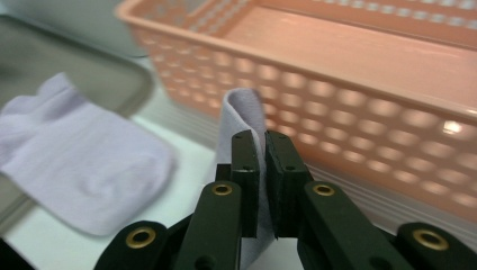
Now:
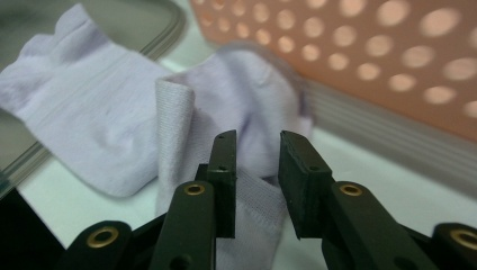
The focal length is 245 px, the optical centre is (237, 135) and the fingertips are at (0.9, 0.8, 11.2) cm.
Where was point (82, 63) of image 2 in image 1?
[63, 121]
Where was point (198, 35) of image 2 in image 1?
[164, 95]
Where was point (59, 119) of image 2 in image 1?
[44, 173]
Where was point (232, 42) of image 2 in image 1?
[191, 104]
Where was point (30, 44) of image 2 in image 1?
[13, 103]
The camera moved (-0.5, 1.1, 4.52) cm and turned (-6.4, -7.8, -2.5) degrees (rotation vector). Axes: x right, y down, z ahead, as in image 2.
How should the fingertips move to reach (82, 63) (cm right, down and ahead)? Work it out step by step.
In image 1: (63, 121)
Lens distortion: small
Without the rotation = (63, 121) rotated by (6.4, 7.8, 2.5) degrees = (108, 89)
Shift in x = 108 − 82 = 26 px
Pixels from centre = 108 − 237 = -129 px
Depth = (focal length × move right − pixels from centre × move ahead) / shift = (245 × (-0.5) − (-129) × 4.52) / 26 = (-122.5 − (-583.08)) / 26 = 460.58 / 26 = 17.7 cm
Right of the camera = (x − centre x) × depth / focal length = (82 − 237) × 17.7 / 245 = -11.2 cm
Down from the camera = (y − centre y) × depth / focal length = (63 − 135) × 17.7 / 245 = -5.2 cm
Offset = (right, down, depth) − fingertips = (-11.2, -5.2, 17.7) − (0.9, 0.8, 11.2) = (-12.1, -6.0, 6.5) cm
Between the fingers? no
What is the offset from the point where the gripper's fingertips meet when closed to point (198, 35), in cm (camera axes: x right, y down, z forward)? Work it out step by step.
In image 1: (164, 95)
Lens distortion: small
Without the rotation = (164, 95) rotated by (6.4, 7.8, 2.5) degrees = (200, 65)
Shift in y = 65 − 35 = 30 px
Pixels from centre = 65 − 135 = -70 px
Depth = (focal length × move down − pixels from centre × move ahead) / shift = (245 × 1.1 − (-70) × 4.52) / 30 = (269.5 − (-316.4)) / 30 = 585.9 / 30 = 19.5 cm
Right of the camera = (x − centre x) × depth / focal length = (198 − 237) × 19.5 / 245 = -3.1 cm
Down from the camera = (y − centre y) × depth / focal length = (35 − 135) × 19.5 / 245 = -8.0 cm
Offset = (right, down, depth) − fingertips = (-3.1, -8.0, 19.5) − (0.9, 0.8, 11.2) = (-4.0, -8.8, 8.3) cm
Between the fingers? no
